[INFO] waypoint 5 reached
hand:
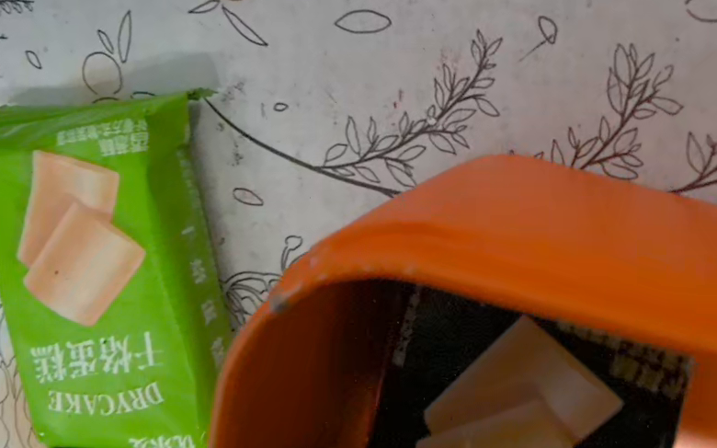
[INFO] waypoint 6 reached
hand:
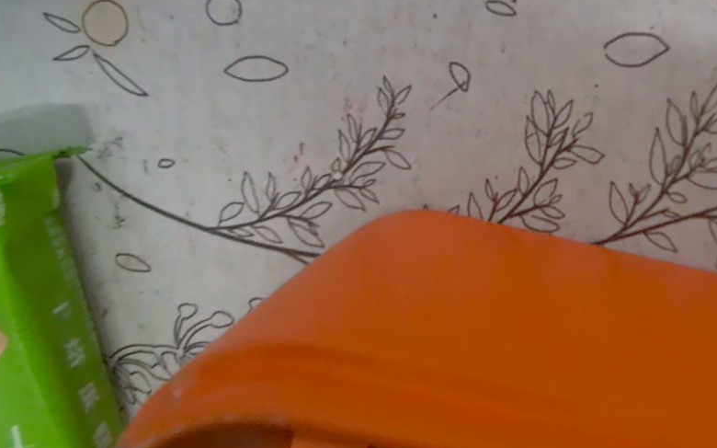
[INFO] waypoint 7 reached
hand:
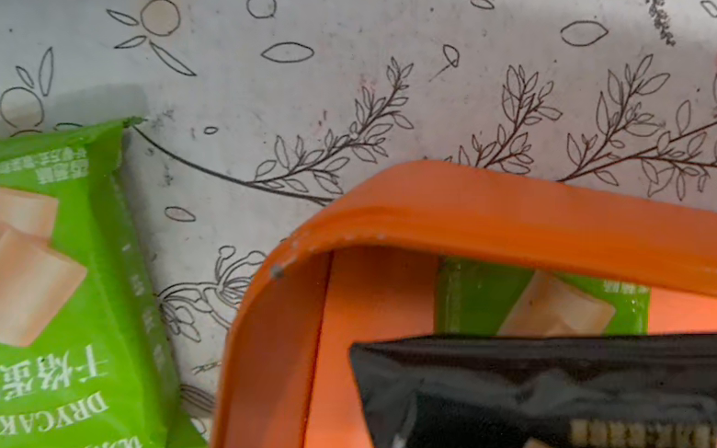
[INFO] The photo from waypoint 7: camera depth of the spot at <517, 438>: 7 cm
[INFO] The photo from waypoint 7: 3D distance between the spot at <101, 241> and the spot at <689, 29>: 13 cm
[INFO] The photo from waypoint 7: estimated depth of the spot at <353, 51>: 14 cm
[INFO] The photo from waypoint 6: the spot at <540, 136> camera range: 10 cm
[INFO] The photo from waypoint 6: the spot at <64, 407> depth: 13 cm
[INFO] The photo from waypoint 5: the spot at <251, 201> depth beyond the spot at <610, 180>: 4 cm
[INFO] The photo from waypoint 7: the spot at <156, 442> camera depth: 16 cm
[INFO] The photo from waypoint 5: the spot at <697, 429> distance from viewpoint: 11 cm
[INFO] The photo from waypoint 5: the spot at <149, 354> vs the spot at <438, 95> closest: the spot at <438, 95>
